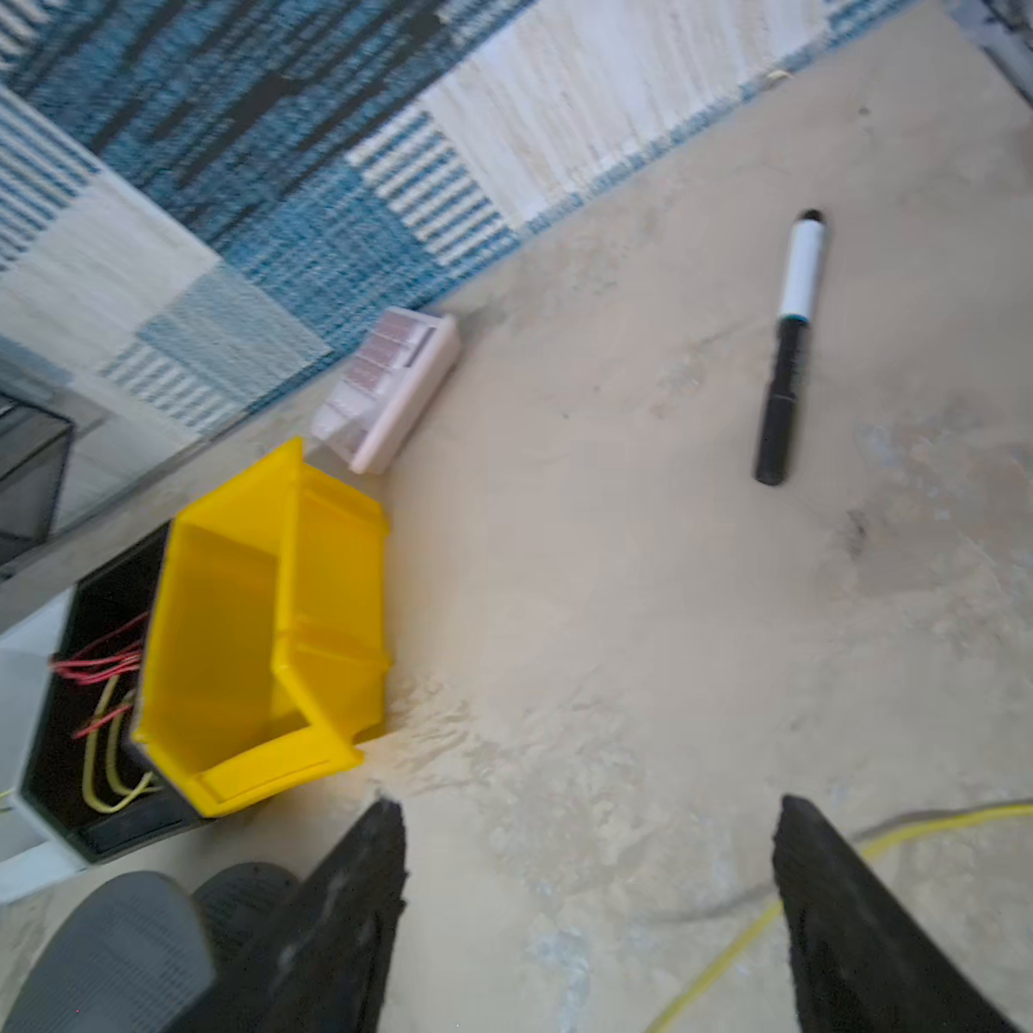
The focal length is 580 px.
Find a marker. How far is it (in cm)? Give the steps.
Location: (807, 231)
Edge pixels: (768, 485), (811, 209)
Span in pixels = sqrt((811 - 768)^2 + (485 - 209)^2) = 279 px
True span ≈ 14.7 cm
Depth = focal length * true span / span in pixels = 580 * 14.7 / 279 = 30.6 cm
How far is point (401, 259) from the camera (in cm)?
49.1
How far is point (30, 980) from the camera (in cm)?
31.1
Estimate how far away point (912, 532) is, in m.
0.244
